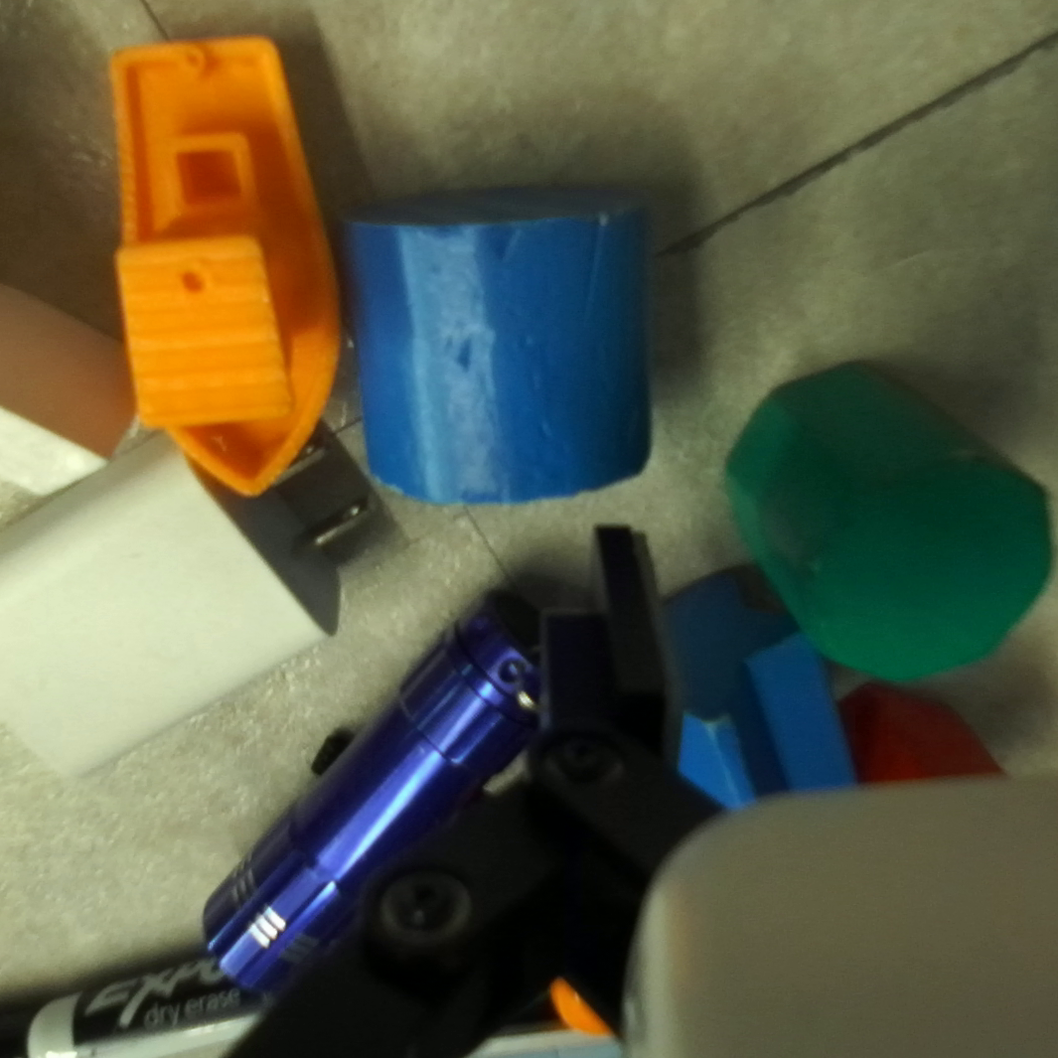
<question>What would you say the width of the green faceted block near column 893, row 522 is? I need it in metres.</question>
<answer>0.052 metres</answer>
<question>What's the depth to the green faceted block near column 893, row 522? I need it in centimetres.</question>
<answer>15.1 centimetres</answer>
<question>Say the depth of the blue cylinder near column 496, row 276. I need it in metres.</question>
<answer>0.140 metres</answer>
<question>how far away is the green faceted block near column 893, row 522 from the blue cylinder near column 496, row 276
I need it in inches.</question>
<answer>2.6 inches</answer>
